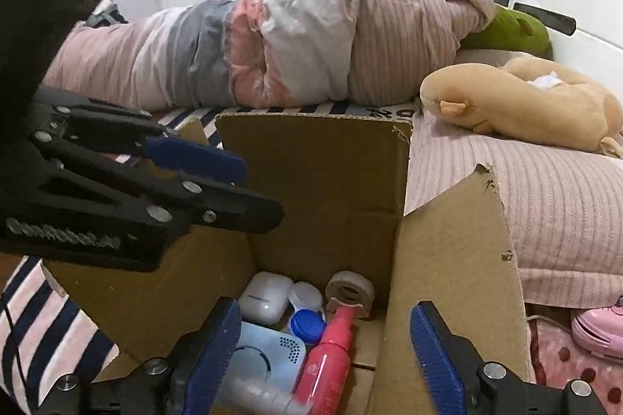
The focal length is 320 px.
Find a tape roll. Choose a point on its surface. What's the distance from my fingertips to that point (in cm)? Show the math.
Where the fingertips would meet: pixel (324, 311), depth: about 12.9 cm
Tape roll: pixel (351, 290), depth: about 26.3 cm
Ahead = object depth - fingertip depth = 26.3 - 12.9 = 13.4 cm
Right of the fingertips: about 2.3 cm
Down from the fingertips: about 1.9 cm
Straight-line distance = sqrt(ahead^2 + right^2 + down^2) = sqrt(13.4^2 + 2.3^2 + 1.9^2) = 13.7 cm
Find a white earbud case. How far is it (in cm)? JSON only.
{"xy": [266, 292], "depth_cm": 27.6}
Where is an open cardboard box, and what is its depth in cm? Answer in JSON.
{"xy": [333, 180], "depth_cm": 21.1}
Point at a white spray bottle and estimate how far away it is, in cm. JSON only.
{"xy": [265, 400], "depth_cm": 18.4}
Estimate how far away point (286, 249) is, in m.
0.27
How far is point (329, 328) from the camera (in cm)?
24.3
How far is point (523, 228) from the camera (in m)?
0.25
